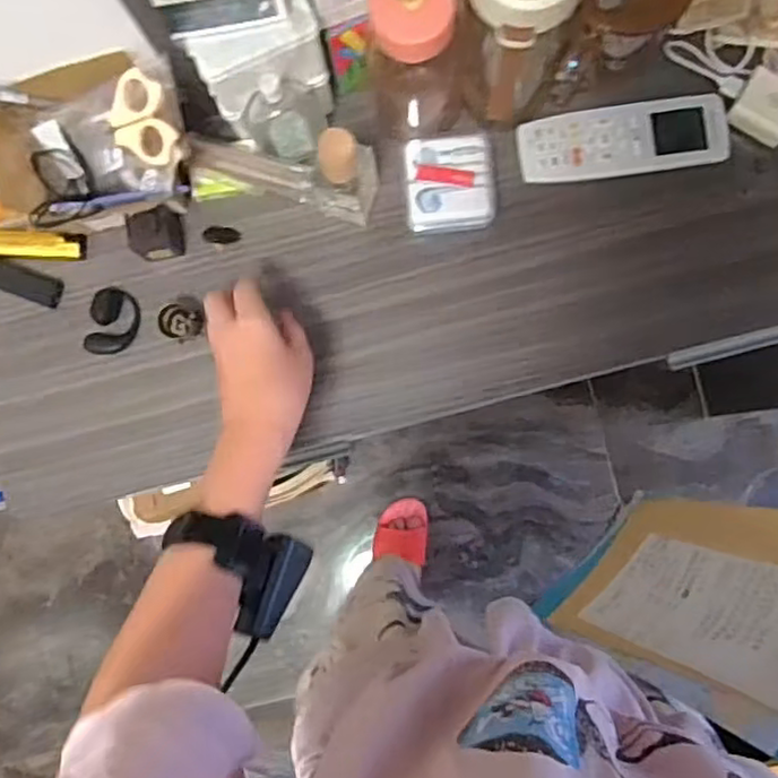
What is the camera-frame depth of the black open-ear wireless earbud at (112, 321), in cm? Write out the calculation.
Edge pixels: (111, 286), (111, 355)
True span parallel to the image plane ≈ 5.6 cm
Span in the image = 355 - 286 = 69 px
Focal length ≈ 730 px
Distance = focal length · true span / span in the image = 730 · 5.6 / 69 = 59.2 cm
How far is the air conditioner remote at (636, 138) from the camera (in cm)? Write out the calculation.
Edge pixels: (516, 156), (729, 126)
True span parallel to the image plane ≈ 16.6 cm
Span in the image = √((729 - 516)² + (156 - 126)²) = 215 px
Distance = focal length · true span / span in the image = 730 · 16.6 / 215 = 56.4 cm
